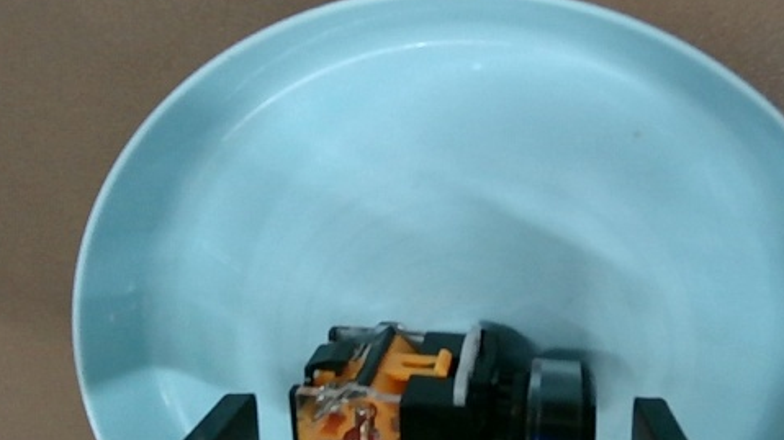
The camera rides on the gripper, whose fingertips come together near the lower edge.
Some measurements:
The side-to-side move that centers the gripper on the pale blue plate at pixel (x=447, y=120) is 0.2 cm right.
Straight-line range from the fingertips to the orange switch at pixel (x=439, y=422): 3.2 cm.
